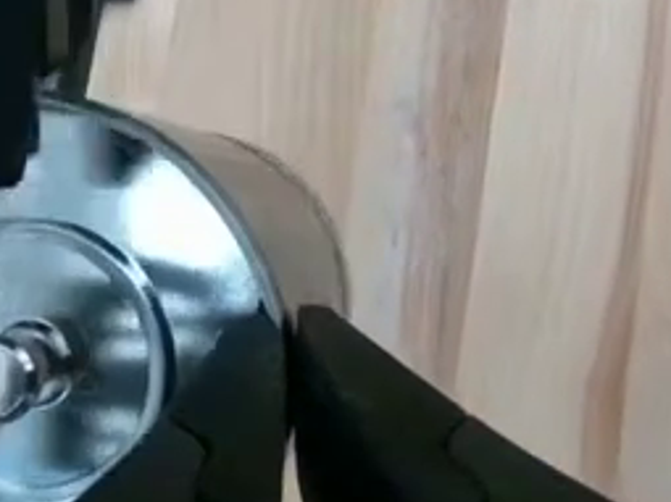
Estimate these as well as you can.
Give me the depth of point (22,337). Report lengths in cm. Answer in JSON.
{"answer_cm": 10.7}
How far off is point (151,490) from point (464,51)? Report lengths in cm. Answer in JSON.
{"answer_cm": 25.2}
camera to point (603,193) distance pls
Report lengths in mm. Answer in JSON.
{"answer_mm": 264}
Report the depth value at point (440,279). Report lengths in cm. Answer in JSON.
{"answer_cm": 28.2}
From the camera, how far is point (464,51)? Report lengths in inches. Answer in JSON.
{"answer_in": 11.5}
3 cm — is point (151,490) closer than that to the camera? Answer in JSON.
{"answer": false}
